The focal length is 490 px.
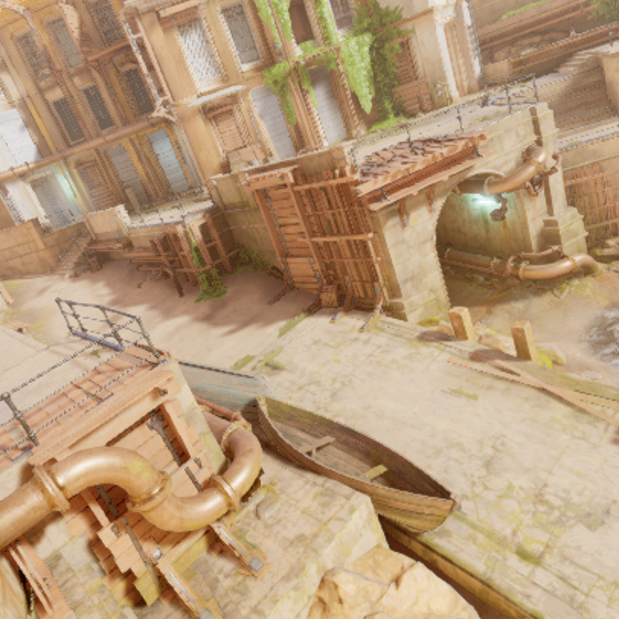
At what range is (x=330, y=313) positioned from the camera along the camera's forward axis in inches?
670

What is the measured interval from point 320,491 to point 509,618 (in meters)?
3.78

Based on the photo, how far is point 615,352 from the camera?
15.0 m

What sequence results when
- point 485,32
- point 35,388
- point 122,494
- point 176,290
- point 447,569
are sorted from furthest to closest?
point 485,32 > point 176,290 > point 35,388 > point 447,569 > point 122,494

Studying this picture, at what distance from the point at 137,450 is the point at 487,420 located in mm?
7749

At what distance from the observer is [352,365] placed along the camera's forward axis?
14.3 meters

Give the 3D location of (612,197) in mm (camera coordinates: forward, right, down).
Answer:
(17910, 11195, -4166)

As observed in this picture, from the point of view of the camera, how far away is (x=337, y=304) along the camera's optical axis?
17.0 metres

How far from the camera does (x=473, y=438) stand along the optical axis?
11.1 metres

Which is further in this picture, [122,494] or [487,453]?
[487,453]

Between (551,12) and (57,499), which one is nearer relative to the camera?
(57,499)

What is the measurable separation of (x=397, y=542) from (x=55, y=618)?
20.3 feet

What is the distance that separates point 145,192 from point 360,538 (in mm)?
28648

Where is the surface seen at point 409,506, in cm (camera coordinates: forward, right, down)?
(900, 181, 357)

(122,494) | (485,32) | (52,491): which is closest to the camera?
(52,491)

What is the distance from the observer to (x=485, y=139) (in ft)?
48.5

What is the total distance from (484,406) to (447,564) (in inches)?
158

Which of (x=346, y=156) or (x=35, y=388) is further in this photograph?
(x=346, y=156)

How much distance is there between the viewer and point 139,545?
8103 mm

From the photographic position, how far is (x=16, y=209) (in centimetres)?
3006

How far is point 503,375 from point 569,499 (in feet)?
12.2

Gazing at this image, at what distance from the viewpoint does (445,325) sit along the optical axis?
1526 cm

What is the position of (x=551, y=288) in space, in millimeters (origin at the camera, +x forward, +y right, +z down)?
(18108, 8977, -787)
